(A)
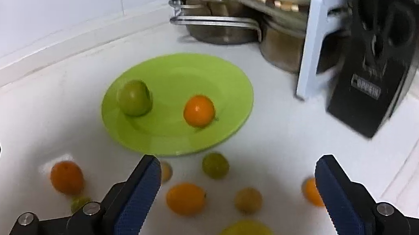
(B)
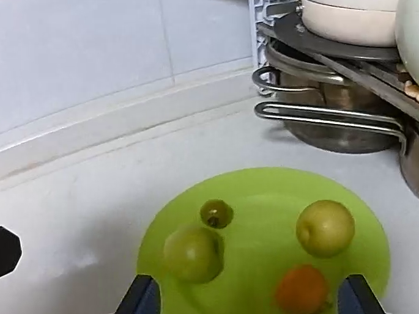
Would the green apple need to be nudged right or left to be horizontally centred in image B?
left

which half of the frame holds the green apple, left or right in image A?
left

